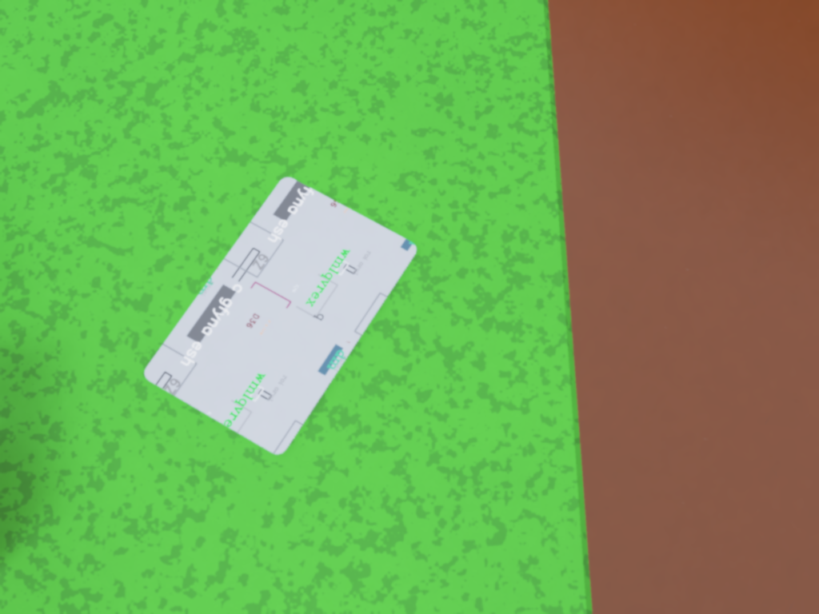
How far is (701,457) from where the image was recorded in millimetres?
1300

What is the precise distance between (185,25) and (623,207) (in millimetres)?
933

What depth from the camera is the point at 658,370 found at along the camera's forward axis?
133.4 cm

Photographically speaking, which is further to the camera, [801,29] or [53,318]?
[801,29]

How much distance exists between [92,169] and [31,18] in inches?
2.68

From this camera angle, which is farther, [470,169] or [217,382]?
[470,169]

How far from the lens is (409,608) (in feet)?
1.416

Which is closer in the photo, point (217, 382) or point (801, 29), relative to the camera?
point (217, 382)

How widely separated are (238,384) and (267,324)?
0.075 feet

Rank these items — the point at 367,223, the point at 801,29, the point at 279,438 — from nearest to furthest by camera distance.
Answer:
1. the point at 279,438
2. the point at 367,223
3. the point at 801,29

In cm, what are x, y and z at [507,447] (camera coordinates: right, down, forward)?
(3.1, 4.4, 45.2)

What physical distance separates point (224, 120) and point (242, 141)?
0.036 feet

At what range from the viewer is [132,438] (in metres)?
0.454

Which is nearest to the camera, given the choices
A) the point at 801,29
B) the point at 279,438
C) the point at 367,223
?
the point at 279,438

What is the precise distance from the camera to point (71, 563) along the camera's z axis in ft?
1.437

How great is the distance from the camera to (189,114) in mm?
501

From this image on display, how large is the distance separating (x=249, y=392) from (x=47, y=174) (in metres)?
0.109

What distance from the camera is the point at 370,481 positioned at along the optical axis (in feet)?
1.468

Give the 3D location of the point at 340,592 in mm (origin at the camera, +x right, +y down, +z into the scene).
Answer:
(-21, 87, 434)

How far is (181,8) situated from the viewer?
20.43 inches

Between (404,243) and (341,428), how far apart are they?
0.223 ft

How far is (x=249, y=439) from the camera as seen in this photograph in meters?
0.453

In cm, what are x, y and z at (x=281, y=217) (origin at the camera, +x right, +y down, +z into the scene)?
(-4.4, -3.0, 48.4)
